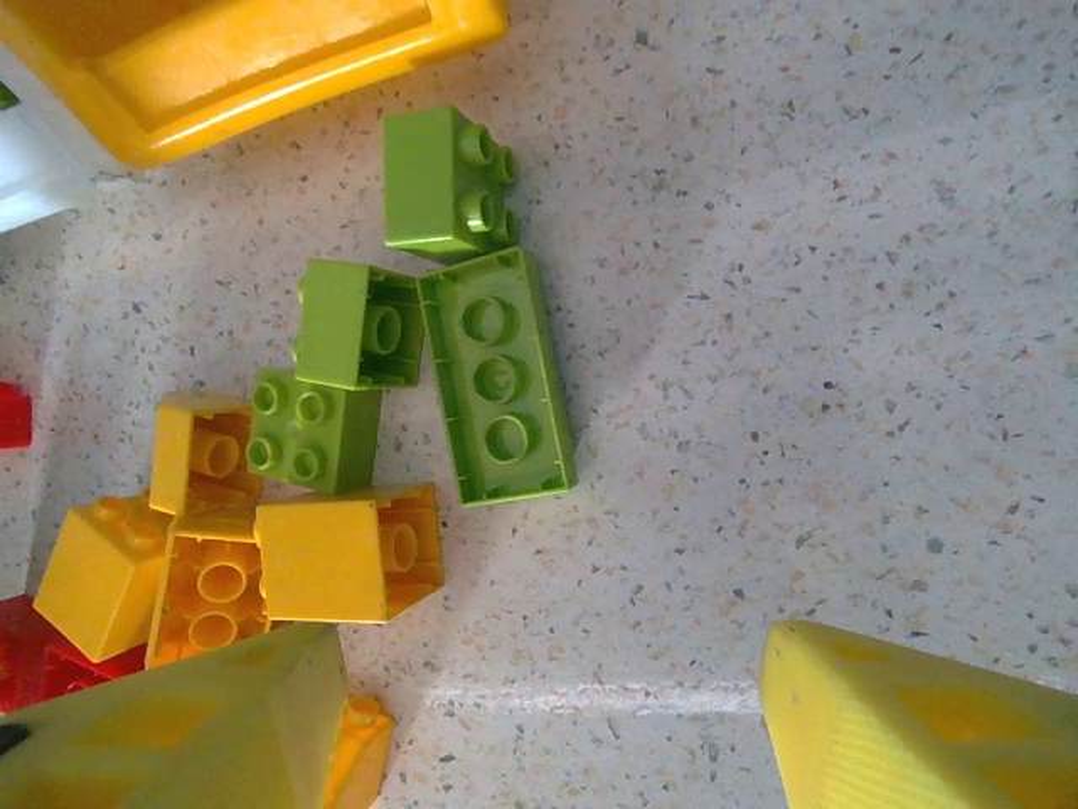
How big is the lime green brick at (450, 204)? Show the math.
Real size ≈ 3.7 cm
Edges: (446, 106), (453, 261)
Size in the image = √((453 − 446)² + (261 − 106)²) = 155 px
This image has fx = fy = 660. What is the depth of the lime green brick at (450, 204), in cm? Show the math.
Distance = focal length × real size / size in the image = 660 × 3.7 / 155 = 15.8 cm
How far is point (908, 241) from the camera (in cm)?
15.1
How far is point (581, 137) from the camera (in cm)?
17.5
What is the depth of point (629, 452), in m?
0.176
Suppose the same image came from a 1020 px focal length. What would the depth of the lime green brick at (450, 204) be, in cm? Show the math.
Distance = focal length × real size / size in the image = 1020 × 3.7 / 155 = 24.3 cm
